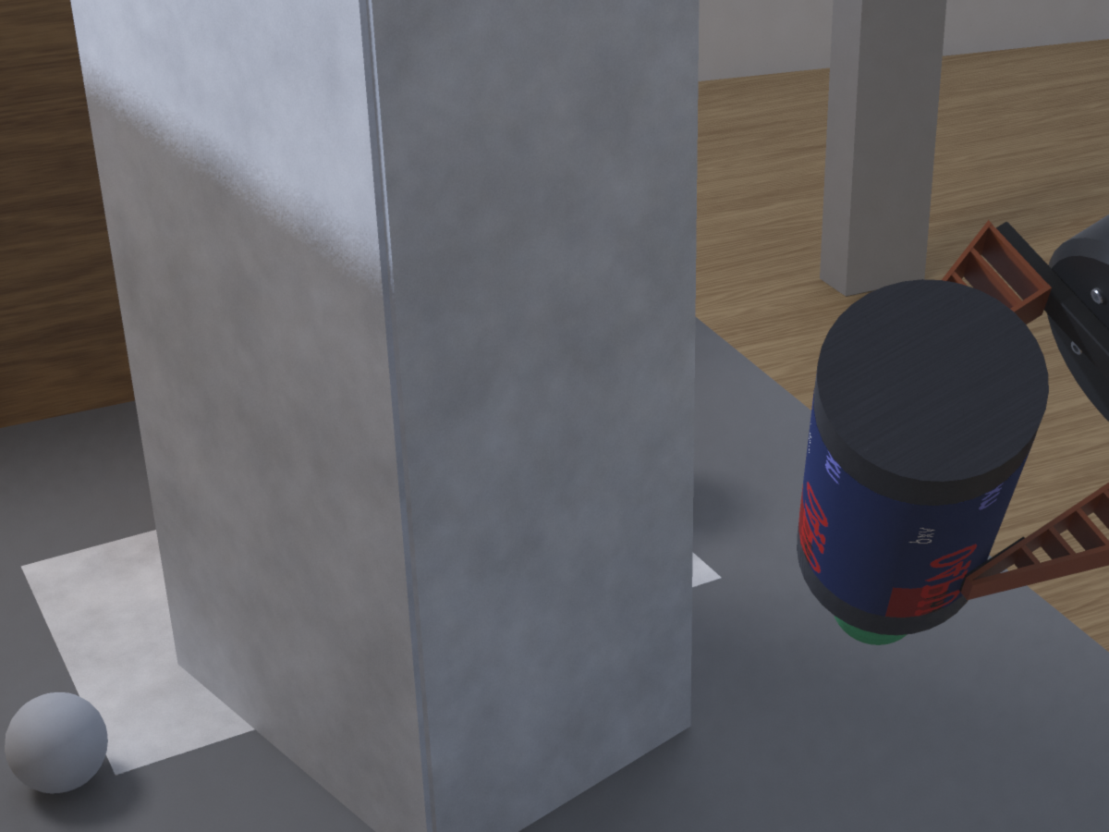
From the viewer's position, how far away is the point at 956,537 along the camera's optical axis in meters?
0.454

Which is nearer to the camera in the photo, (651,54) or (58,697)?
(651,54)

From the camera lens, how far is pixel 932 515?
17.20 inches

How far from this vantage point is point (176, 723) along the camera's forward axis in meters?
1.030

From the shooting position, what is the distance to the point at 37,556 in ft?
3.950

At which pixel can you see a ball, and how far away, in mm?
(55, 742), 946 mm

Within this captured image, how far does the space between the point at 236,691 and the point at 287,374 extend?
0.886 feet

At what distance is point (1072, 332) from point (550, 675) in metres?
0.446

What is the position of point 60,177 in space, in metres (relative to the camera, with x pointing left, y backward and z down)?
(0.402, -1.385, -0.195)

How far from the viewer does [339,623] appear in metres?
0.888

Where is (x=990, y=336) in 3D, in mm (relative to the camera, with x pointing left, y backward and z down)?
(-111, -435, -20)

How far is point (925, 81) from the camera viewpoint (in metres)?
3.236

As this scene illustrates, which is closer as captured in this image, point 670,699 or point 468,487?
point 468,487

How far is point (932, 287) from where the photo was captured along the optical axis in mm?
443

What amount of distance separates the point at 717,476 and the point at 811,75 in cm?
362.6

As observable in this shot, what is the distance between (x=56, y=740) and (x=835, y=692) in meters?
0.459

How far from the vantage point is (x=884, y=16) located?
3137 millimetres

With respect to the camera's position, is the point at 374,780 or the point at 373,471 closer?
the point at 373,471
